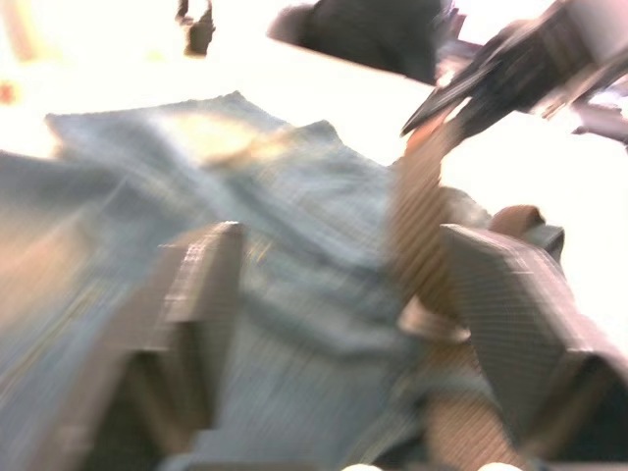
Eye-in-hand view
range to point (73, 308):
0.23 meters.
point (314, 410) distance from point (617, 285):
0.33 meters.
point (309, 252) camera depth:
0.31 meters.
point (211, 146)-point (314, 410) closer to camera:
Point (314, 410).
